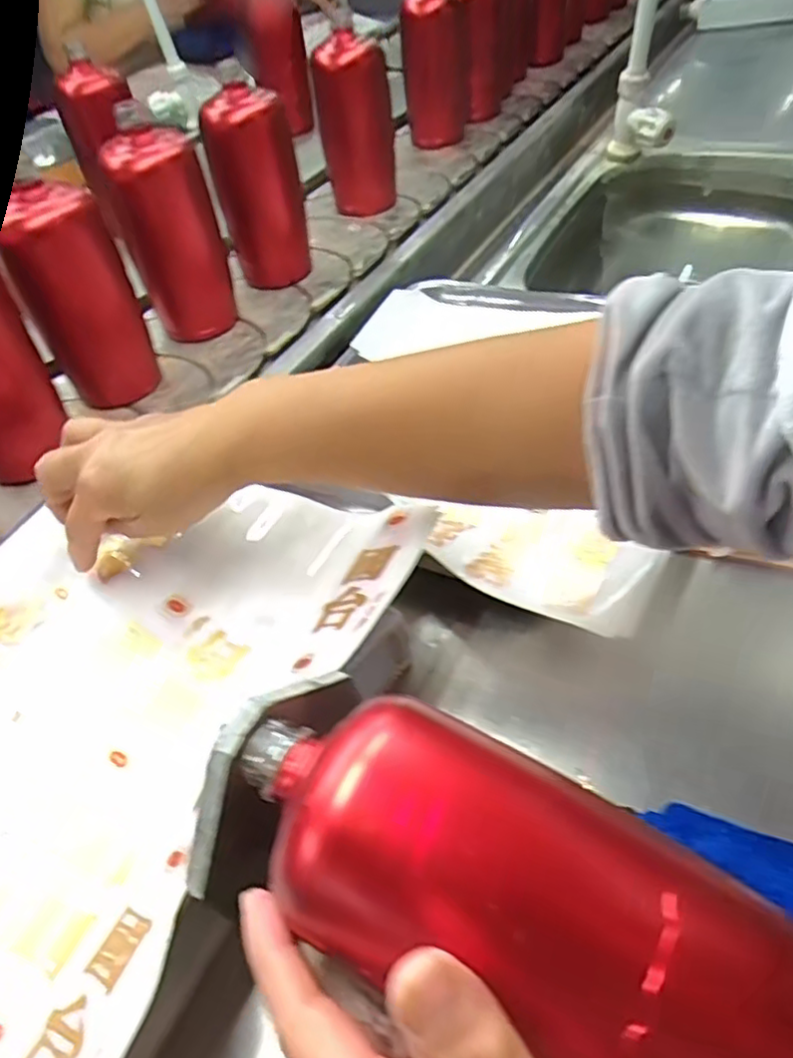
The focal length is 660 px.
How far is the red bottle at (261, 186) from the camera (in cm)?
66.1
